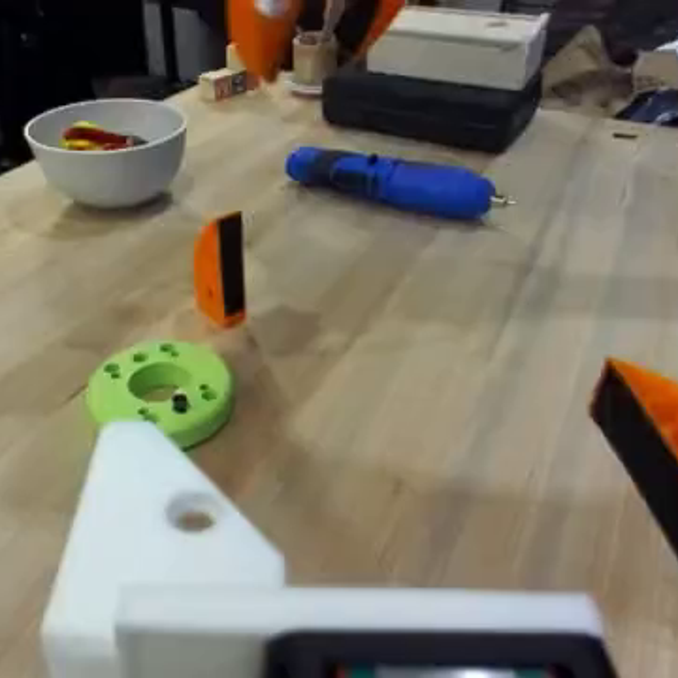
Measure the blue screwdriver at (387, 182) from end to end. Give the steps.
True span ≈ 22.1 cm
Edge pixels: (287, 169), (511, 200)
Span in the image = √((511 − 287)² + (200 − 169)²) = 226 px
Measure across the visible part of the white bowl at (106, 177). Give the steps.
True span ≈ 13.3 cm
Edge pixels: (32, 152), (183, 152)
Span in the image = 183 − 32 = 151 px
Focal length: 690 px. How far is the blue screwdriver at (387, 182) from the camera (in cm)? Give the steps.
Distance = focal length × true span / span in the image = 690 × 22.1 / 226 = 67.5 cm
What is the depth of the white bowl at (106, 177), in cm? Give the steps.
Distance = focal length × true span / span in the image = 690 × 13.3 / 151 = 60.8 cm
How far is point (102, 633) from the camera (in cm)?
11.1
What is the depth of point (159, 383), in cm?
43.9
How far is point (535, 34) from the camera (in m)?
0.768
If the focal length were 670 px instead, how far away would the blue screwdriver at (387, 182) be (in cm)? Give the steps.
Distance = focal length × true span / span in the image = 670 × 22.1 / 226 = 65.5 cm
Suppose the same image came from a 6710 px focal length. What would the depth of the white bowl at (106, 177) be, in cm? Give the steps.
Distance = focal length × true span / span in the image = 6710 × 13.3 / 151 = 591.0 cm
